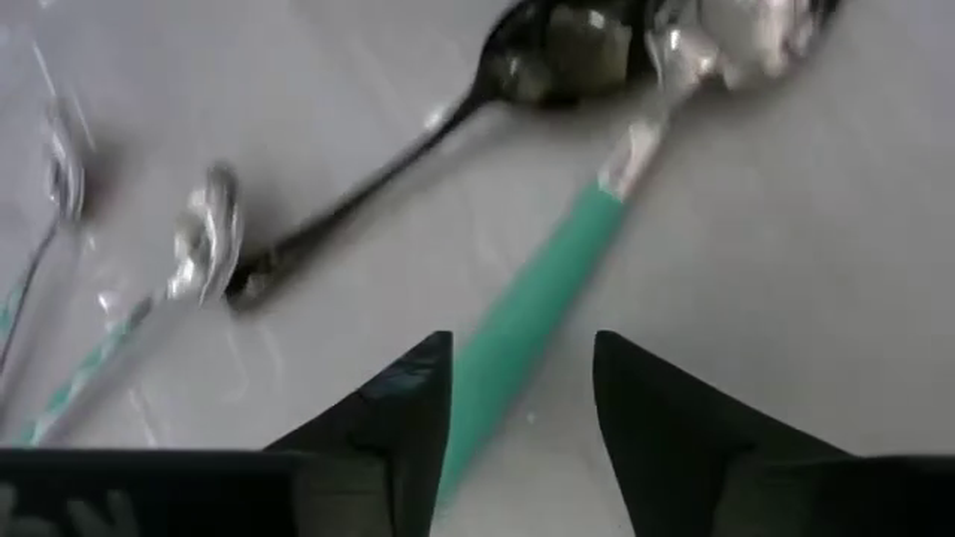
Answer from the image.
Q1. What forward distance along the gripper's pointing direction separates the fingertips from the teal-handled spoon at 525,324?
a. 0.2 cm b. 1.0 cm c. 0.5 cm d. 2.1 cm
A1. d. 2.1 cm

